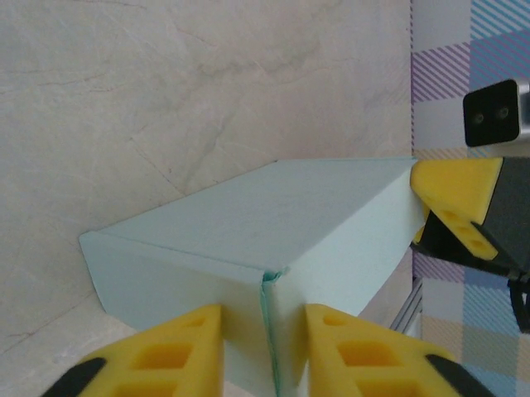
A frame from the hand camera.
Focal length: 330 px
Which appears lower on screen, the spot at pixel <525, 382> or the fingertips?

the spot at pixel <525, 382>

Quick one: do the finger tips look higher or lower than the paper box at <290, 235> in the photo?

lower

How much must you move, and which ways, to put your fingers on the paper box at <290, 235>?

right: 0.009 m, up: 0.015 m and forward: 0.022 m

